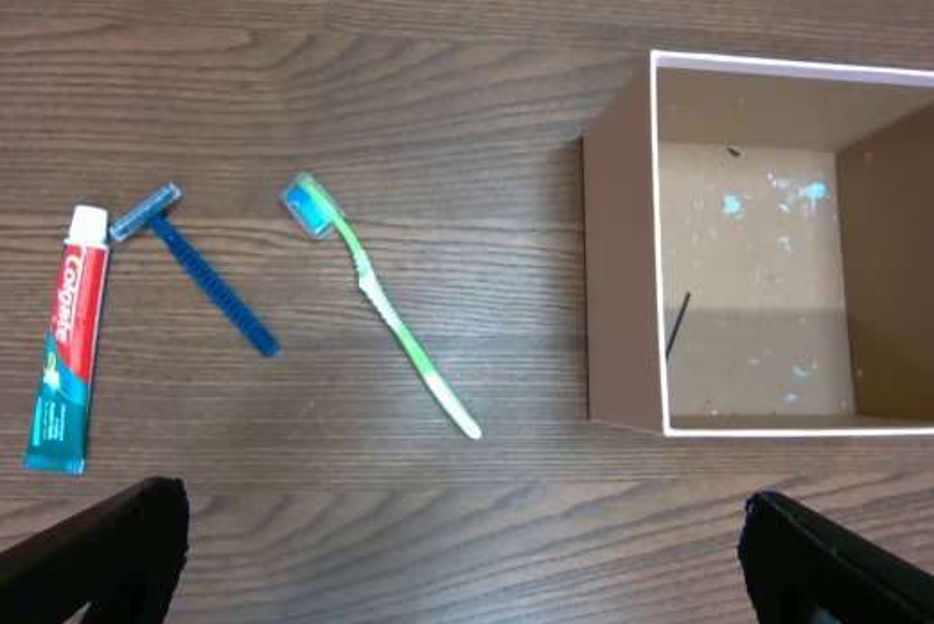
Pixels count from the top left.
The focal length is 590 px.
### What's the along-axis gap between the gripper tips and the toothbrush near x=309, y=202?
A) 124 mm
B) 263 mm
B) 263 mm

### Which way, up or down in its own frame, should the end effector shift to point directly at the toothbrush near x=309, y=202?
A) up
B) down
B) down

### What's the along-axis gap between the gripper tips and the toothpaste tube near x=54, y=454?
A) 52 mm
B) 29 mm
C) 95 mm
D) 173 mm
D) 173 mm

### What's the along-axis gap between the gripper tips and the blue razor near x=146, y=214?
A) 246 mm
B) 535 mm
A) 246 mm

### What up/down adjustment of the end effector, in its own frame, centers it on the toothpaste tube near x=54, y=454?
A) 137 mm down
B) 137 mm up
A) 137 mm down

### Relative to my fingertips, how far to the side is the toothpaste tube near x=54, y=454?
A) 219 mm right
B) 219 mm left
B) 219 mm left

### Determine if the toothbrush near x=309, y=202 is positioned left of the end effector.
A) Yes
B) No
A) Yes

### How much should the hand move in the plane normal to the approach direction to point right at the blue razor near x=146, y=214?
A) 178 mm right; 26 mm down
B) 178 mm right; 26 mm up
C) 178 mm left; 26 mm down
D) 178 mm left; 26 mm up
C) 178 mm left; 26 mm down

